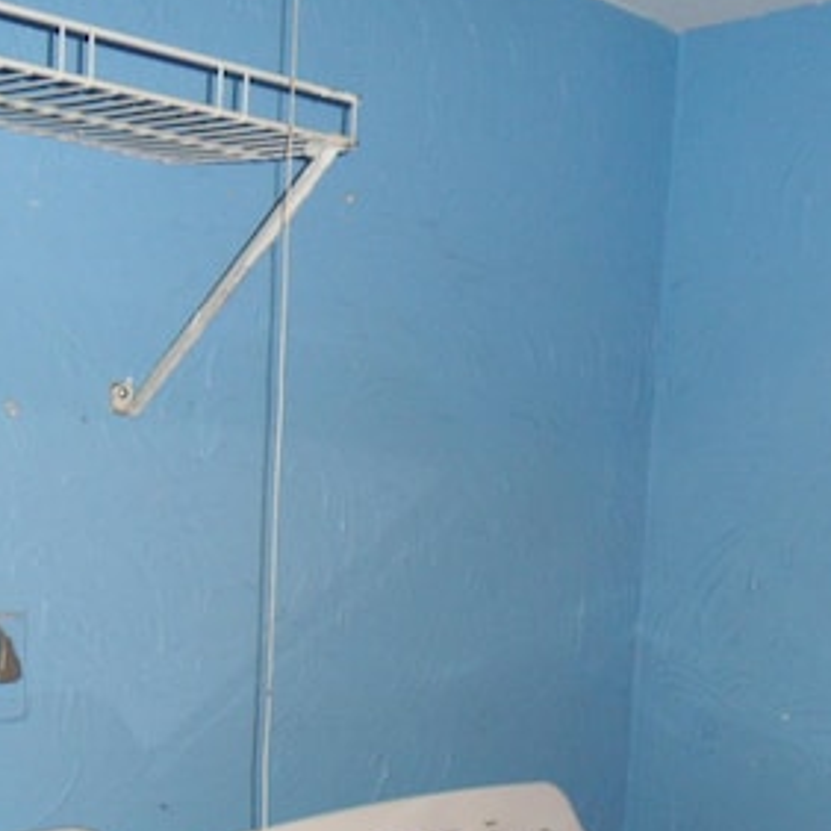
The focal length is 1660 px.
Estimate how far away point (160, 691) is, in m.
1.433
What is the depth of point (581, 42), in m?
1.684
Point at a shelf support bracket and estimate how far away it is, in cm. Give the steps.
Pixel: (225, 287)
Opposite edges: (122, 414), (337, 145)
Size in the image = sqrt((337 - 122)**2 + (414 - 145)**2) = 344 px
Actual size ~ 28.2 cm
Depth = focal length * actual size / size in the image = 1660 * 28.2 / 344 = 136.1 cm
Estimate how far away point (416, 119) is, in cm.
154.5
